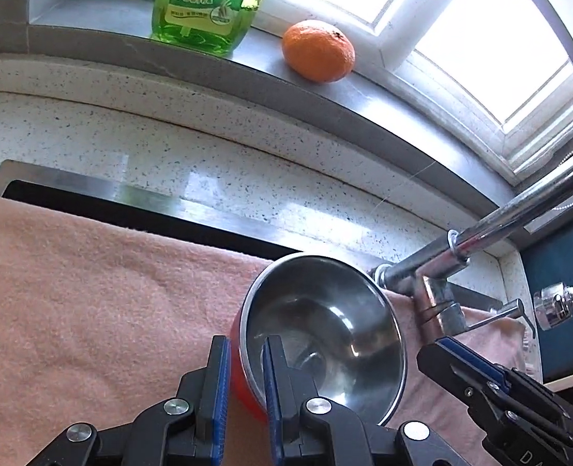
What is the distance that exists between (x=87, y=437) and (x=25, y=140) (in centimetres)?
29.6

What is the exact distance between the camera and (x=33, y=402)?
11.5 centimetres

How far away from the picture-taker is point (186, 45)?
0.251 m

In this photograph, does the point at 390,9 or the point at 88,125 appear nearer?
the point at 88,125

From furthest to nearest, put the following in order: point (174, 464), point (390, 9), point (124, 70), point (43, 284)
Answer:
point (390, 9) > point (124, 70) > point (43, 284) > point (174, 464)

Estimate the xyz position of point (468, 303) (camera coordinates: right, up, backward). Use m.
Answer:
(0.261, -0.092, -0.390)

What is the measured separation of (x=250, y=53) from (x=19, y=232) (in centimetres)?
26.4

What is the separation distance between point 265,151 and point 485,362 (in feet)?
0.948

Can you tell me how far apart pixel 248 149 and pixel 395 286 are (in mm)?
208

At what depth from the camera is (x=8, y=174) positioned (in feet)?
0.641

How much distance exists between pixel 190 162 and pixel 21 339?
21.6cm

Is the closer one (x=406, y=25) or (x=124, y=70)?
(x=124, y=70)

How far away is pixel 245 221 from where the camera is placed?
284mm

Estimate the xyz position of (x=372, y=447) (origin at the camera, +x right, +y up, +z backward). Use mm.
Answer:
(24, -53, -66)

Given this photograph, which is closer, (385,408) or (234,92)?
(385,408)

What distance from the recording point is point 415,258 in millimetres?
283

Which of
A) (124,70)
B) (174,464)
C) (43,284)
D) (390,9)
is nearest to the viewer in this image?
(174,464)

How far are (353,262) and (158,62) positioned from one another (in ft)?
0.909

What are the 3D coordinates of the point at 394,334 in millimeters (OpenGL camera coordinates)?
(69, -62, -186)

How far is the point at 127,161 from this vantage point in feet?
0.858

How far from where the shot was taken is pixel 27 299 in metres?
0.140

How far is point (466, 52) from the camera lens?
393mm

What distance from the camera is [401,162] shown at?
366 mm
